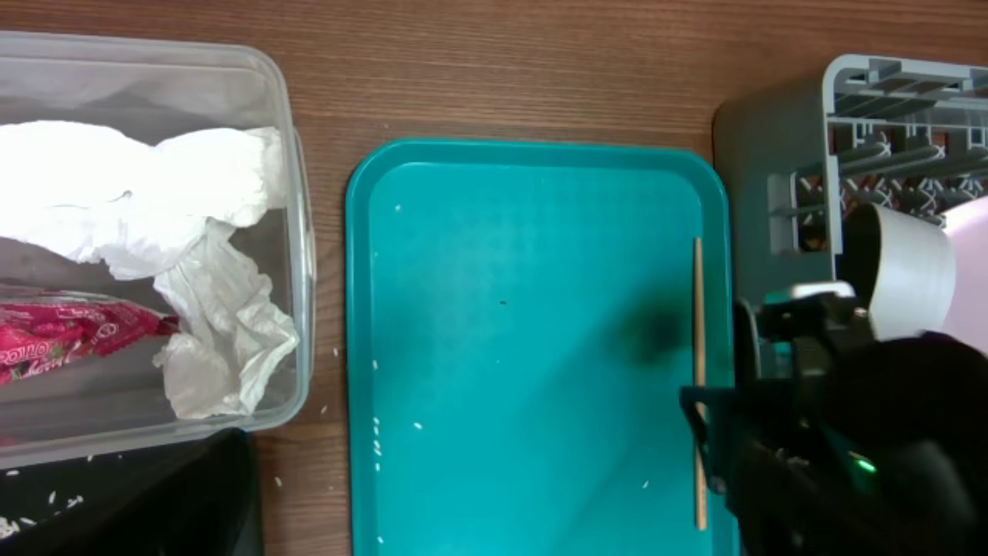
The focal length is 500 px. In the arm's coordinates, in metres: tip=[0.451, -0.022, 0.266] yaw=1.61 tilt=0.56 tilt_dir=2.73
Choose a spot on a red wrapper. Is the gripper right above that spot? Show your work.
Red wrapper: pixel (64, 326)
Going straight down, the gripper lands at: (391, 342)
Gap right in the picture ≈ -0.163 m
Gap up in the picture ≈ 0.014 m
Picture right, in the arm's axes = (cos(yaw), sin(yaw)) = (cos(1.61), sin(1.61)) = (-0.039, 0.999)
Picture up, in the arm's axes = (-sin(yaw), cos(yaw)) = (-0.999, -0.039)
Move = gap right · picture right + gap up · picture up = -0.163 · (-0.039, 0.999) + 0.014 · (-0.999, -0.039) = (-0.008, -0.163) m
Target = tip + move = (0.451, -0.022) + (-0.008, -0.163) = (0.443, -0.185) m
Distance to move = √((-0.008)² + (-0.163)²) = 0.163 m
Lined up (within 0.02 m)? 0.163 ≥ 0.02, so no
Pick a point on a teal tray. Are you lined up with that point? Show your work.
Teal tray: pixel (519, 240)
Going straight down, the gripper lands at: (391, 342)
Gap right in the picture ≈ 0.094 m
Gap up in the picture ≈ 0.076 m
Picture right, in the arm's axes = (cos(yaw), sin(yaw)) = (cos(1.61), sin(1.61)) = (-0.039, 0.999)
Picture up, in the arm's axes = (-sin(yaw), cos(yaw)) = (-0.999, -0.039)
Move = gap right · picture right + gap up · picture up = 0.094 · (-0.039, 0.999) + 0.076 · (-0.999, -0.039) = (-0.080, 0.091) m
Target = tip + move = (0.451, -0.022) + (-0.080, 0.091) = (0.371, 0.069) m
Distance to move = √((-0.080)² + 0.091²) = 0.121 m
Lined up (within 0.02 m)? 0.121 ≥ 0.02, so no
